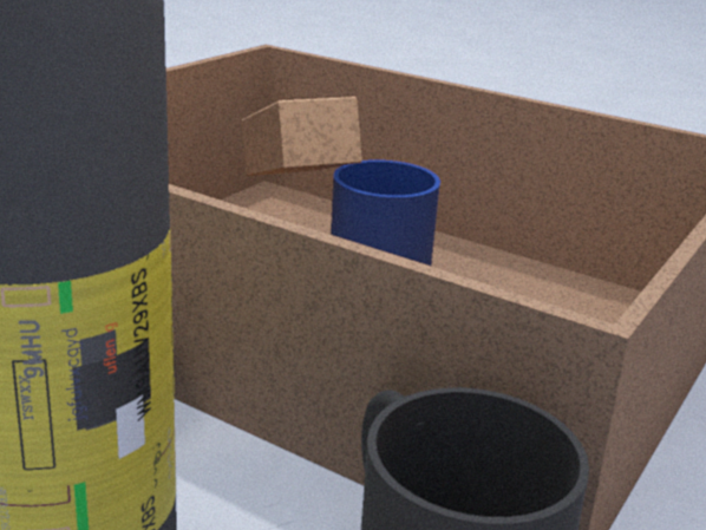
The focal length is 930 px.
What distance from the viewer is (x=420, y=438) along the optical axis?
37.2 cm

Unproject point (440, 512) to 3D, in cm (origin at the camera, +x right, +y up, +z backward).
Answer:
(2.8, -8.0, -30.2)

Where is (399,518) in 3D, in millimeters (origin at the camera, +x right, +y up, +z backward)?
(16, -85, -313)

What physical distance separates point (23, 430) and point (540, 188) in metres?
0.449

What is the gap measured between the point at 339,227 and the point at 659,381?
8.96 inches

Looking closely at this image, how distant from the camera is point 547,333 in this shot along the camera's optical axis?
364 mm

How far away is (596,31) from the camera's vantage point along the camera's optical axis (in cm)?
154.9

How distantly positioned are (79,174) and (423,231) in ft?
1.089

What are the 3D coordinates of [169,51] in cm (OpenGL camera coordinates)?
(-24.6, 28.6, -123.8)

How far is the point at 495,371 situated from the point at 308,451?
0.121m

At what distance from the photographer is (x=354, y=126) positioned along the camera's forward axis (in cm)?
56.9

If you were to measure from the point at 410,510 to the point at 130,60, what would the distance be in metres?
0.168

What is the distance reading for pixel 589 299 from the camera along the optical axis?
2.085ft

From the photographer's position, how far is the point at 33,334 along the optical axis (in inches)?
11.40

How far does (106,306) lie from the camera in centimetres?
29.7

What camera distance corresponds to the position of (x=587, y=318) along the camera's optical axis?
1.178 ft

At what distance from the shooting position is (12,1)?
0.819 ft

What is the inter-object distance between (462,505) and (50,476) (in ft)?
0.554
